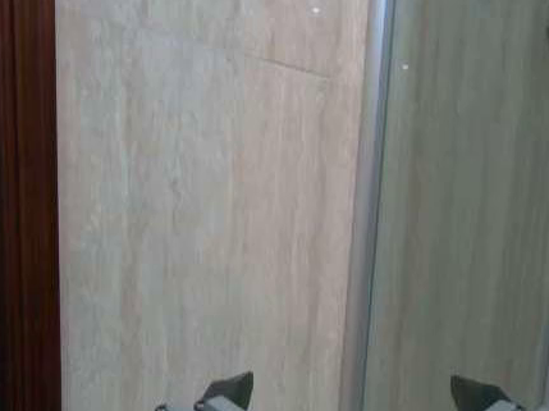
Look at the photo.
checking depth order, the spot at 12,202 or the spot at 369,282 nearer the camera?
The spot at 12,202.

Given the spot at 362,347 and the spot at 182,313, return the one farther from the camera.
The spot at 362,347.

Compute the depth of the spot at 53,346 in camera coordinates. Measure in cm. A rough figure will do.
59 cm.

Check: the spot at 422,214 nearer than 30 cm to camera? Return a boolean.
False

Looking at this photo, what's the depth of the spot at 163,362? Measure in cm. A rough figure will do.
67 cm.

how far away is the spot at 12,202 from the spot at 53,346
Measure in cm. A rough figure will do.
15 cm.

